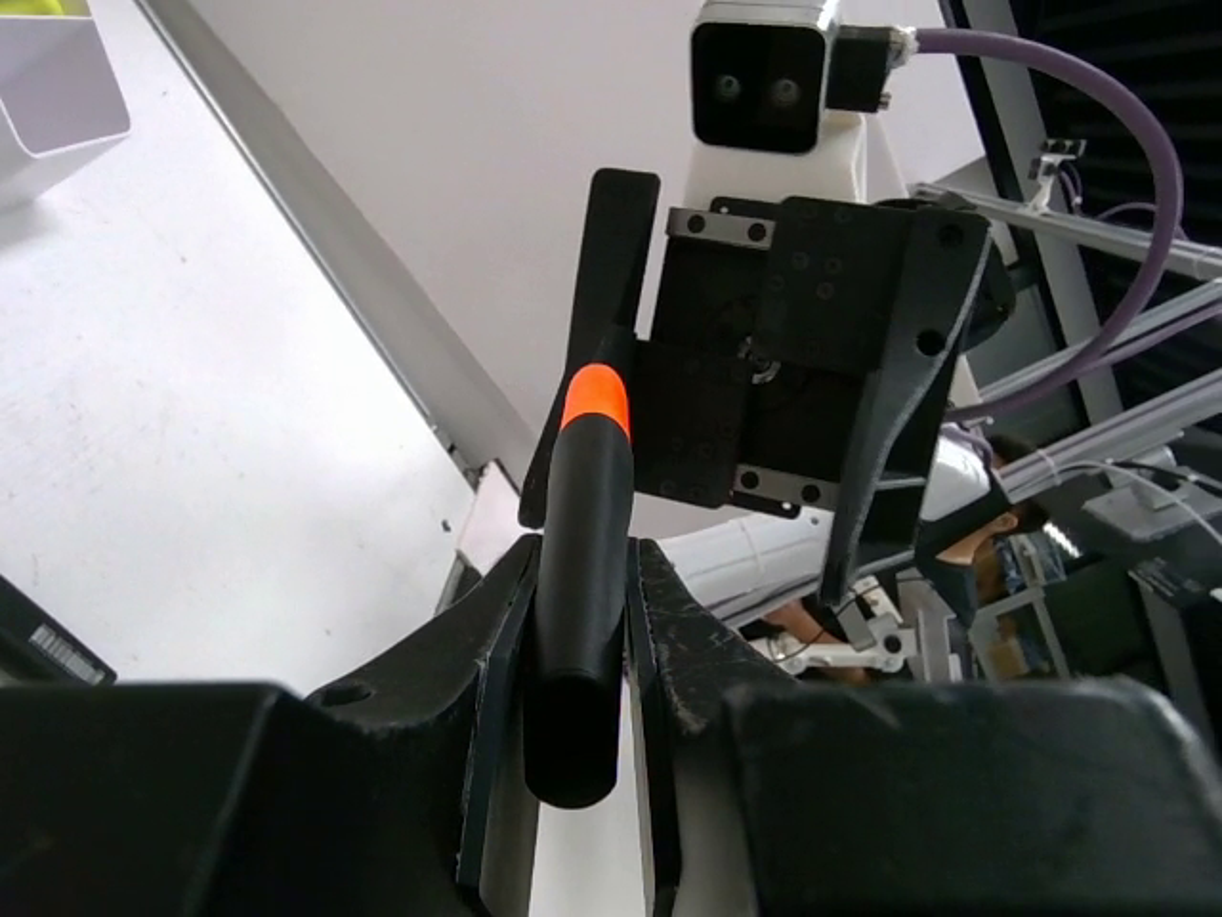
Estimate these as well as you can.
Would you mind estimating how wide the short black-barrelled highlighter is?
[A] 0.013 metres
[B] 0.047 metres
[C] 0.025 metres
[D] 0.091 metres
[A]
